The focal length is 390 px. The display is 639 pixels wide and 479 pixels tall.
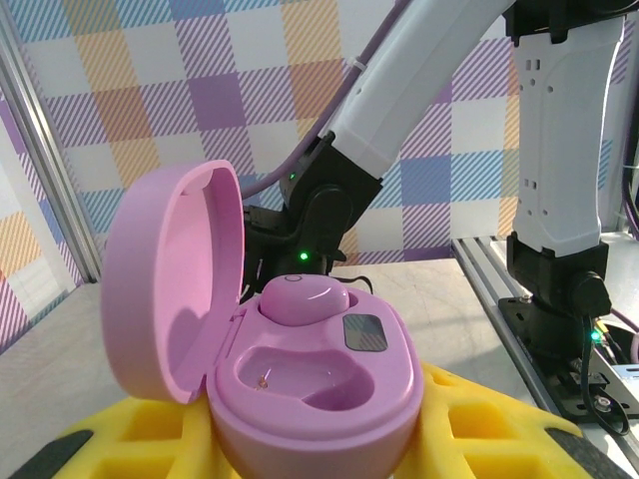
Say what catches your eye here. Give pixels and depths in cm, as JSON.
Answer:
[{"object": "case", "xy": [329, 400], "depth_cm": 7.0}]

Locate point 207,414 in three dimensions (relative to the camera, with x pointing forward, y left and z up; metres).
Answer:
(0.065, 0.018, -0.029)

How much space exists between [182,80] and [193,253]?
0.673 meters

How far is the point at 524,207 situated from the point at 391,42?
0.220m

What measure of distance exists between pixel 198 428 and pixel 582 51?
358mm

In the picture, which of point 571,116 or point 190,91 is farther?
point 190,91

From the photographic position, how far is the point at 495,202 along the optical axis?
711mm

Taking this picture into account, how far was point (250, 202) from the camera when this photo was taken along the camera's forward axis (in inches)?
29.58

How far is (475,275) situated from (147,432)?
624mm

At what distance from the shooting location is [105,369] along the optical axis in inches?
20.53

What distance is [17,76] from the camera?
655 millimetres

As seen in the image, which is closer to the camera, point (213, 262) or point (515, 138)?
point (213, 262)

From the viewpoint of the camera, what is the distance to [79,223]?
0.773 m

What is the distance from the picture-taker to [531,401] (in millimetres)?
395

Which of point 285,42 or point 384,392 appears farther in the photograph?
point 285,42

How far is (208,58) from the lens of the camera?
648 millimetres

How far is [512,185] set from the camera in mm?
697

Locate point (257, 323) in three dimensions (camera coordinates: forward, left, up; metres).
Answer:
(0.086, 0.012, -0.018)
